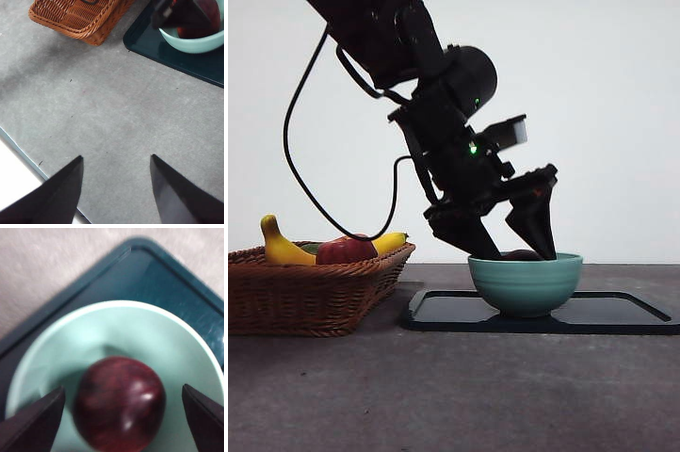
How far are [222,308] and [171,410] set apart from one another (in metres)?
0.12

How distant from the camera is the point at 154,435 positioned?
0.404ft

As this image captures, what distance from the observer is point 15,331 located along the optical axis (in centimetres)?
17.9

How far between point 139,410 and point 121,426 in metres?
0.01

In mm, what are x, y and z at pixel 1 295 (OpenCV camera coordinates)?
(-95, -38, 191)

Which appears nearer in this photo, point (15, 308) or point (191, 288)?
point (15, 308)

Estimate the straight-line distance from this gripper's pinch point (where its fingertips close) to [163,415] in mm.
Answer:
28

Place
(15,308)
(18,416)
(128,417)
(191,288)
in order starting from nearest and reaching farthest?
(18,416)
(128,417)
(15,308)
(191,288)

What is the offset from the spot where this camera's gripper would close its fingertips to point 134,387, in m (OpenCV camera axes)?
(0.004, -0.003, -0.006)

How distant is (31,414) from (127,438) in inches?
2.01

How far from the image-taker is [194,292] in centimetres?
21.2

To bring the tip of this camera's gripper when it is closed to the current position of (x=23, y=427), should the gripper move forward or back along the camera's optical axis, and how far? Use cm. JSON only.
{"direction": "back", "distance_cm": 3.9}

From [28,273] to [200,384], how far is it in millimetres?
174

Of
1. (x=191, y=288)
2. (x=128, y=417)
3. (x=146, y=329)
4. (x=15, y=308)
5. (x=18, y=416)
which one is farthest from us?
(x=191, y=288)

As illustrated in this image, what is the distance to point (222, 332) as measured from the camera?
20.2 centimetres

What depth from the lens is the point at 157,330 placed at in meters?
0.15

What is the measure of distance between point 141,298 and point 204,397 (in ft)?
0.41

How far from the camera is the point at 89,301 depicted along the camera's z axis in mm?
196

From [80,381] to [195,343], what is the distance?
7.8 centimetres

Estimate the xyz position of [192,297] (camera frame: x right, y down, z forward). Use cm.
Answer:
(8.1, -4.3, 21.1)

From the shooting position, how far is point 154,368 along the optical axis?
0.17 m

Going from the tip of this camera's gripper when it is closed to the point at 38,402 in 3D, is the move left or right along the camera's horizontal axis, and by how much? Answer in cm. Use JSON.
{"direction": "left", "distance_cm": 4.3}

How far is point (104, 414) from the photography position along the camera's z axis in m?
0.11

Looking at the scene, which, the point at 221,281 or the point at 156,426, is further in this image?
the point at 221,281

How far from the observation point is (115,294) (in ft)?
0.66

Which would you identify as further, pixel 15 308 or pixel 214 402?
pixel 15 308

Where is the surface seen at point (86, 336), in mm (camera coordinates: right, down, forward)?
(-19, -2, 159)
